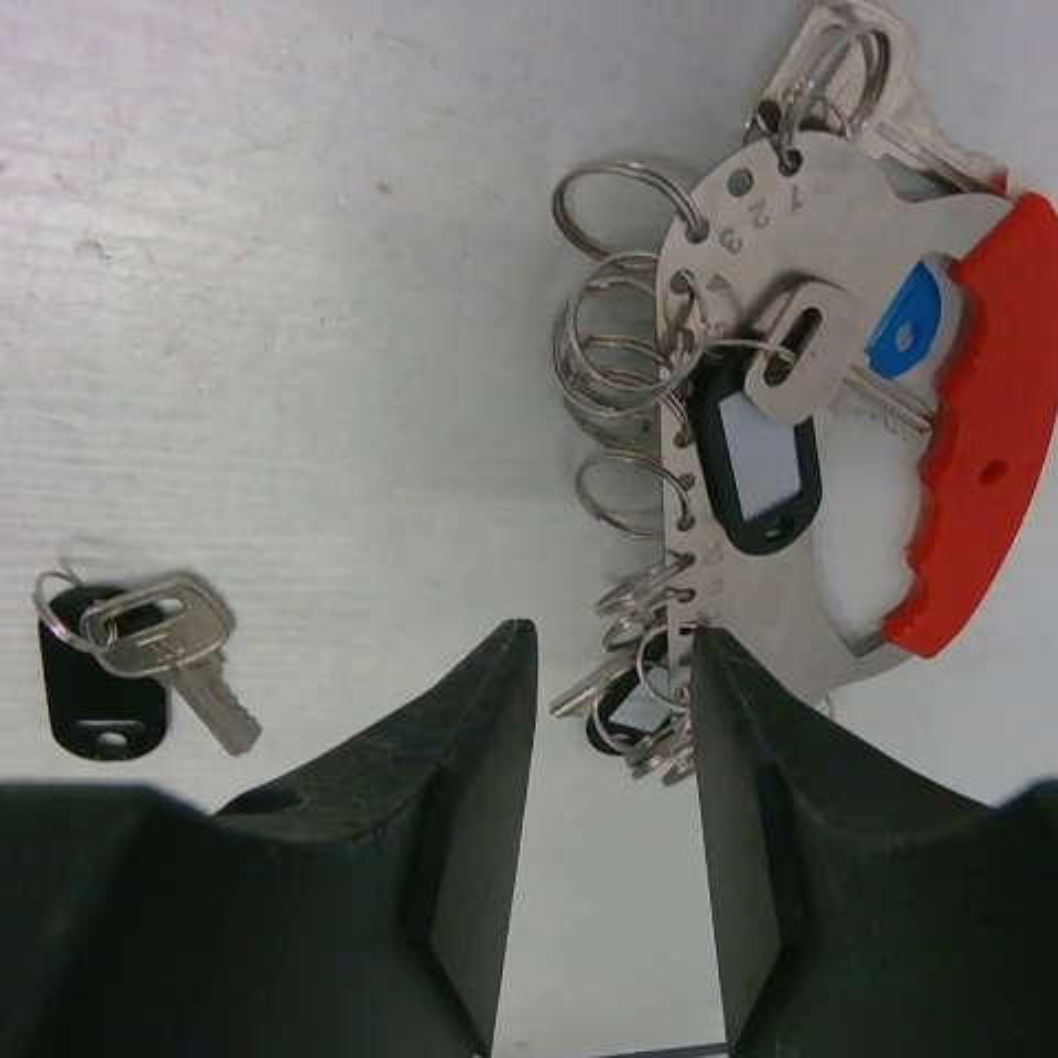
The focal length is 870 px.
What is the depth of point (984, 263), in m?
0.15
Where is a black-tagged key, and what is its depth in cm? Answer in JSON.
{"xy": [109, 717], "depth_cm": 18.3}
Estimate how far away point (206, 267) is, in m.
0.14
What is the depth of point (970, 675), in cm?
24.2
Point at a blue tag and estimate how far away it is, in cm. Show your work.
Pixel: (907, 331)
Opposite edges: (882, 375), (936, 285)
Apparent span = √((936 − 882)² + (375 − 285)²) = 105 px
Real span ≈ 1.9 cm
Depth = focal length × real span ÷ apparent span = 870 × 1.9 ÷ 105 = 15.7 cm
